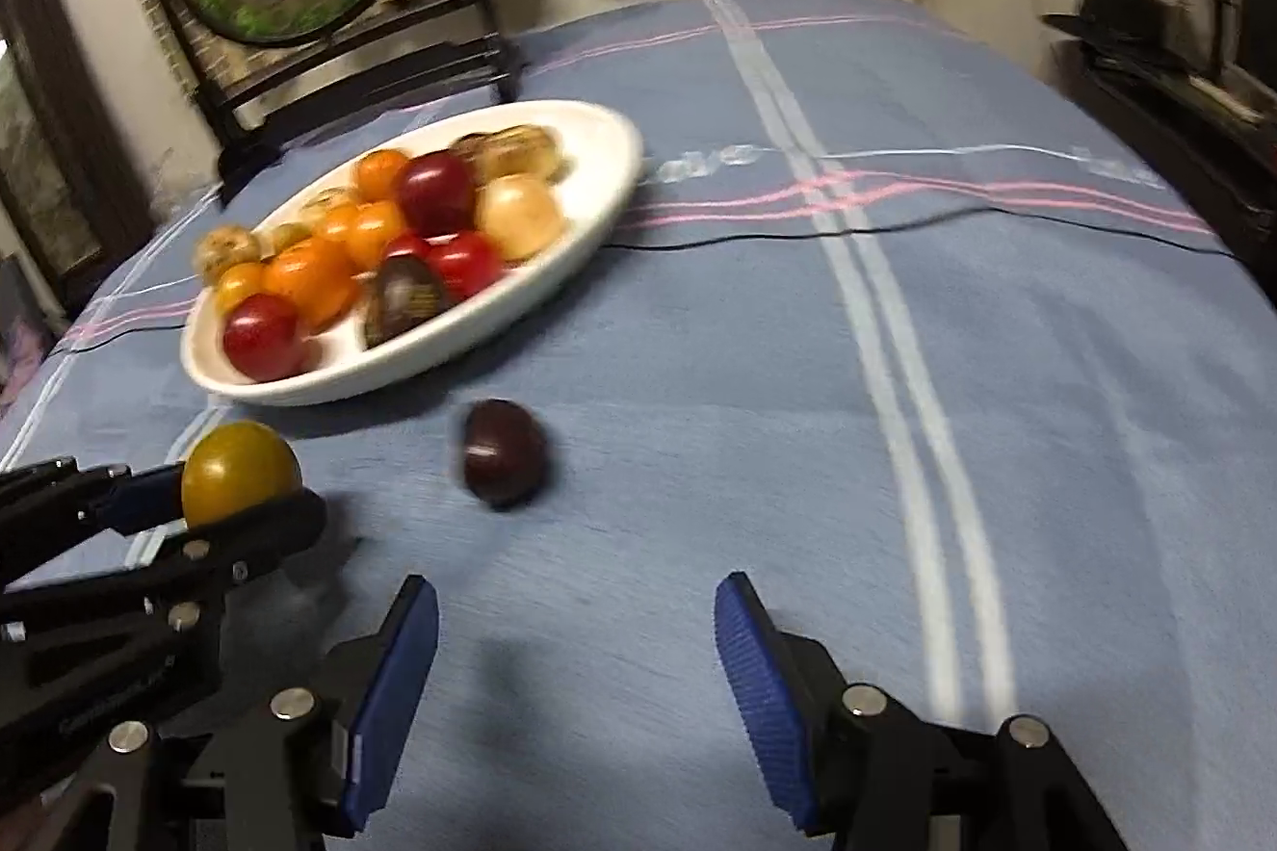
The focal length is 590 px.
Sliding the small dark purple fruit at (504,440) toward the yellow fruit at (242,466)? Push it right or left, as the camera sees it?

Left

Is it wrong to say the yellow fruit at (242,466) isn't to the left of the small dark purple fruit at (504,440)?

Yes

